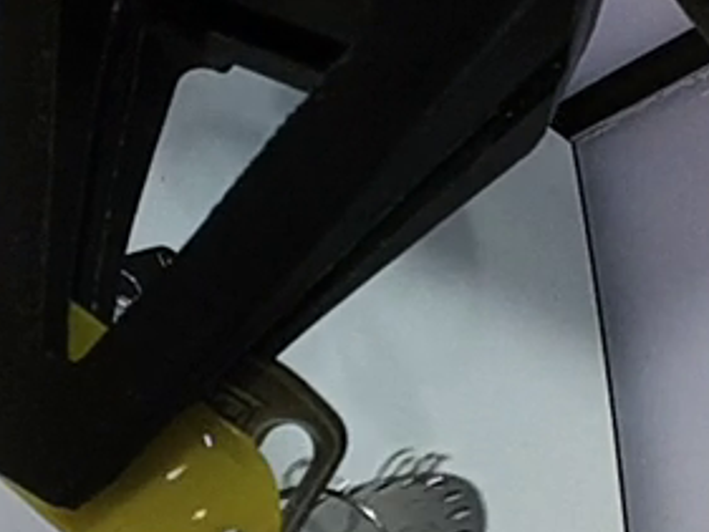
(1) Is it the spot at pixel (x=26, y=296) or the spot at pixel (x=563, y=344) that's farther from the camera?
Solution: Looks like the spot at pixel (x=563, y=344).
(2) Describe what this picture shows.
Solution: A close view past a black gripper shows a shiny yellow object, a dark metal piece with a hole, thin metal rings and a grey rounded item on a pale surface.
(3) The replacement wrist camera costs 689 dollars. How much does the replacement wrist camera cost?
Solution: The replacement wrist camera costs 689 dollars.
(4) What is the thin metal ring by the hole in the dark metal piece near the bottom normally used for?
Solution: It is normally used to hold keys or other small items together.
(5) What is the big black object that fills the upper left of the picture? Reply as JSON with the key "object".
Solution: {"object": "gripper finger"}
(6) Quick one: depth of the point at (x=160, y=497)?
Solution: About 9.0 cm.
